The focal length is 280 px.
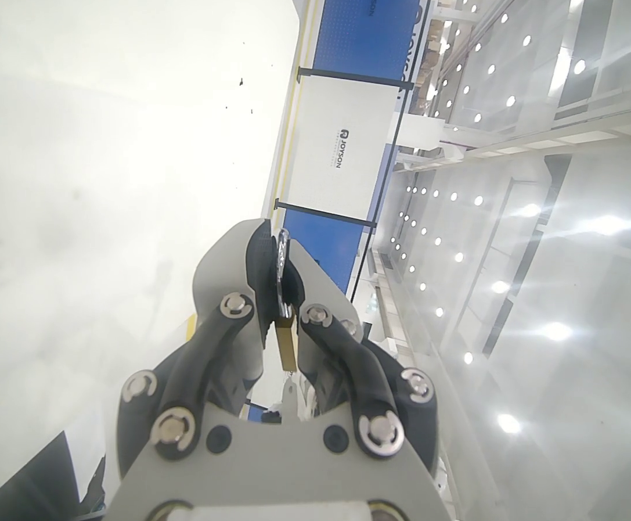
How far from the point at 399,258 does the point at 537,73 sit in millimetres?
4371

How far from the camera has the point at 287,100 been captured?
8.883 feet

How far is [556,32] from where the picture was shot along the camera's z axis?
11.930ft

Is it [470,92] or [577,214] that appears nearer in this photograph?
[577,214]

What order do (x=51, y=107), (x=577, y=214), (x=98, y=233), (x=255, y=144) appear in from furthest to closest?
1. (x=577, y=214)
2. (x=255, y=144)
3. (x=98, y=233)
4. (x=51, y=107)

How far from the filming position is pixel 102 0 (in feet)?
0.525

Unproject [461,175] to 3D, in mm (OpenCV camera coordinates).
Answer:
(2954, -1714, 5808)

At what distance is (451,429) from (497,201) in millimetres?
4058

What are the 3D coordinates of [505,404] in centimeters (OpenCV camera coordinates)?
(286.2, 217.3, 442.3)

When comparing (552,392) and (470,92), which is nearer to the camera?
(552,392)

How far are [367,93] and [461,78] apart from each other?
13.662ft

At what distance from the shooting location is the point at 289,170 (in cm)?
306.7

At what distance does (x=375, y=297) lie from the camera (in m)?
6.935

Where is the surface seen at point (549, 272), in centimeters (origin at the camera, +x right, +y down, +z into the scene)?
(327.0, 16.3, 409.3)

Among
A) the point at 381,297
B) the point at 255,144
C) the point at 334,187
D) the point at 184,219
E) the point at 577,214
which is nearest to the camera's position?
the point at 184,219

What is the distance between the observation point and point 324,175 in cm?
299.6

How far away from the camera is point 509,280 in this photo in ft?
15.098

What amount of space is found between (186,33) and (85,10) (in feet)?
0.405

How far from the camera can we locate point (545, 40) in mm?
3822

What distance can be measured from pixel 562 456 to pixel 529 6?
637.6cm

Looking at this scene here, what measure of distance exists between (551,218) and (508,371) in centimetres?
233.5

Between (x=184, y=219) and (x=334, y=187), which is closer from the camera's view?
(x=184, y=219)

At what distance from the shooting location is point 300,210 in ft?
10.479
